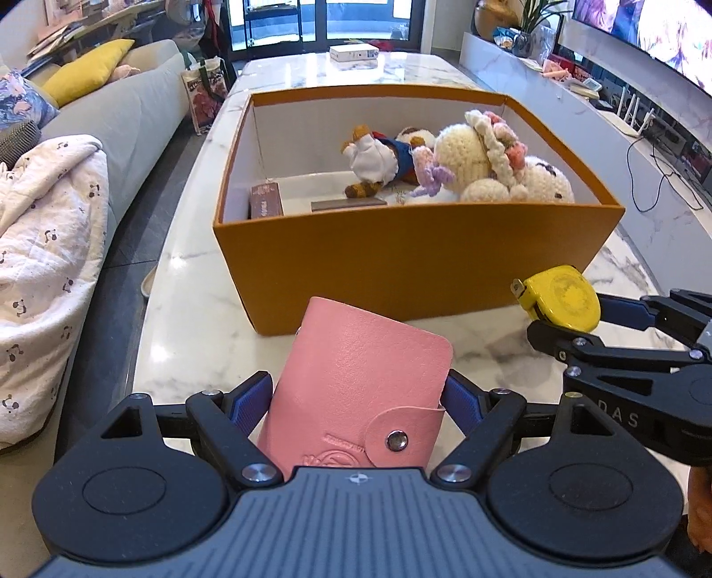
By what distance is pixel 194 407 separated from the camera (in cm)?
8.5

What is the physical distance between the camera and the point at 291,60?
0.72 m

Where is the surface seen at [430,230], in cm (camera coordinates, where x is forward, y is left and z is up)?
(18.4, -4.1, 3.9)

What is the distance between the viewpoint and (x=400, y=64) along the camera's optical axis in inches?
27.87

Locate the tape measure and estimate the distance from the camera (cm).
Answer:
[561,303], 17.1 cm

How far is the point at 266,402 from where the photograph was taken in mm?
132

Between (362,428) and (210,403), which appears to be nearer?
(210,403)

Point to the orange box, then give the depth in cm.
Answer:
[401, 262], 20.4 cm

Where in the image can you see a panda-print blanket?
(45, 249)

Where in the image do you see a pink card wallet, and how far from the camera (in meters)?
(356, 383), 0.132 meters

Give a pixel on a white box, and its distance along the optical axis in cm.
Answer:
(354, 54), 69.4 cm

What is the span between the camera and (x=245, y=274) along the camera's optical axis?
190mm

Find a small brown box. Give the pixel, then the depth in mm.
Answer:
(266, 201), 258 mm

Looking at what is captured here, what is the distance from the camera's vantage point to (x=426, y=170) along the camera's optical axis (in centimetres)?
20.3

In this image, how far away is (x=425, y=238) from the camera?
0.19 metres

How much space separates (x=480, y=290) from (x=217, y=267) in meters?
0.23

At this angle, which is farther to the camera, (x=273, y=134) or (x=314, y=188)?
(x=314, y=188)

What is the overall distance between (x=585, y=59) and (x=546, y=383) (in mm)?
1949

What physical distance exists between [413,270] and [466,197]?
0.06 metres

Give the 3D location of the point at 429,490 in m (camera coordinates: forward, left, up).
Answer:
(0.055, -0.014, -0.037)

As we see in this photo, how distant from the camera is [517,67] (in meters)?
1.42

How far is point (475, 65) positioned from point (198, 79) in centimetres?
191.3
